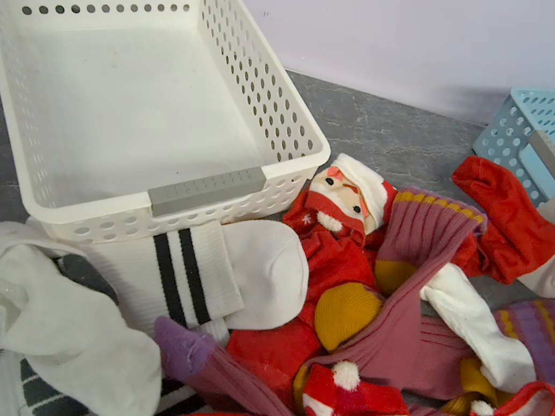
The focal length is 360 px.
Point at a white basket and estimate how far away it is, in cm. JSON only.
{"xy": [165, 133], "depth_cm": 35.5}
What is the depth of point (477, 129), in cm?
50.1
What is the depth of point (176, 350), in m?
0.214
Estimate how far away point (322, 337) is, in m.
0.260
